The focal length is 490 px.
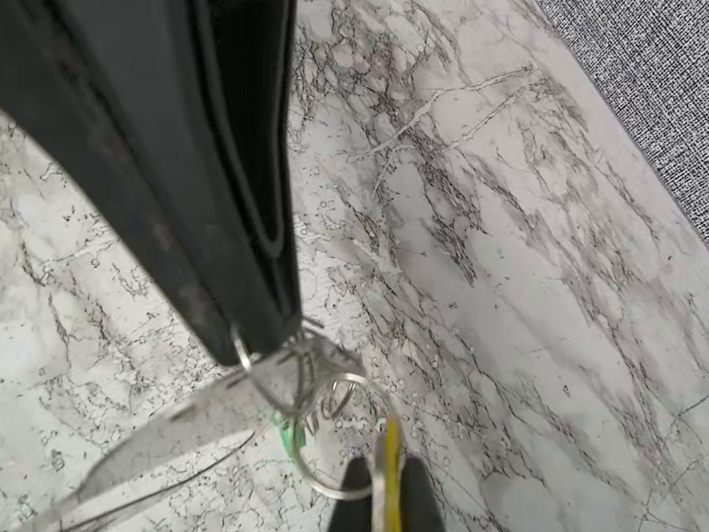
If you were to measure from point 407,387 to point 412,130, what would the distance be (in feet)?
0.780

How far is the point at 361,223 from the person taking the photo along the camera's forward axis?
42.4 centimetres

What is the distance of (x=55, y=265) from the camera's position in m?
0.346

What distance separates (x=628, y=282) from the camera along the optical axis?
1.588 ft

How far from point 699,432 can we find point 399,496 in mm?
471

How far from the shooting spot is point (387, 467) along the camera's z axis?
3.91 inches

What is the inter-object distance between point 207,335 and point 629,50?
697 millimetres

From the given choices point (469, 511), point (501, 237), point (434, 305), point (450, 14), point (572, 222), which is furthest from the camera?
point (450, 14)

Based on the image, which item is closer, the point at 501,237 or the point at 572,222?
the point at 501,237

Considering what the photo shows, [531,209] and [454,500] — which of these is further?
[531,209]

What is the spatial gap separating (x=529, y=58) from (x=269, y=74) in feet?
1.949

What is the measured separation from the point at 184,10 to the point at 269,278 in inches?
1.44

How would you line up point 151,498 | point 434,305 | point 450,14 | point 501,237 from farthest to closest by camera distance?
point 450,14 > point 501,237 > point 434,305 > point 151,498

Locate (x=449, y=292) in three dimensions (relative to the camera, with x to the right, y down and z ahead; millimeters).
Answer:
(83, 20, 422)

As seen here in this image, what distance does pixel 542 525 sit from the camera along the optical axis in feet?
1.203

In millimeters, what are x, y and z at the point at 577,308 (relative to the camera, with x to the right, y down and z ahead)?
(211, 36, 452)

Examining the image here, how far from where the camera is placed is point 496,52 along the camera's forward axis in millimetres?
574

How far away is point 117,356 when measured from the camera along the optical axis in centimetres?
33.5

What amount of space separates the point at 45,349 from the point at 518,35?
59.2cm

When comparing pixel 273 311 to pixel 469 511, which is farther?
pixel 469 511

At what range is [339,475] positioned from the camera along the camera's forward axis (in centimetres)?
34.2

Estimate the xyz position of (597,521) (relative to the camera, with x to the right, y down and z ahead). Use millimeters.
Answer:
(185, 178, 379)

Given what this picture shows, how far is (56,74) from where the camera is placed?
0.059 metres
